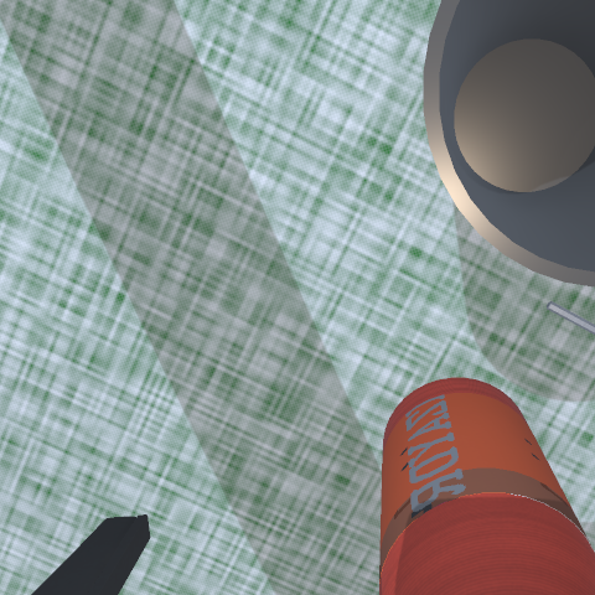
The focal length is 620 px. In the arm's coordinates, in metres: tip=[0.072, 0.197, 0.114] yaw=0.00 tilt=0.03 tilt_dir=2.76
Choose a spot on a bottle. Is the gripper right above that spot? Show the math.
Bottle: pixel (475, 502)
Going straight down, the gripper lands at: (384, 366)
Gap right in the image ≈ 0.021 m
Gap up in the image ≈ -0.005 m
Image right, in the arm's axes = (cos(yaw), sin(yaw)) = (cos(0.00), sin(0.00)) = (1.000, 0.000)
Image up, in the arm's axes = (-sin(yaw), cos(yaw)) = (0.000, 1.000)
Move = gap right * image right + gap up * image up = 0.021 * (1.000, 0.000) + (-0.005) * (0.000, 1.000) = (0.021, -0.005) m
Goal = tip + move = (0.072, 0.197) + (0.021, -0.005) = (0.093, 0.192) m
Distance to move = sqrt(0.021^2 + (-0.005)^2) = 0.022 m
Lined up (within 0.02 m)? 0.022 >= 0.02, so no
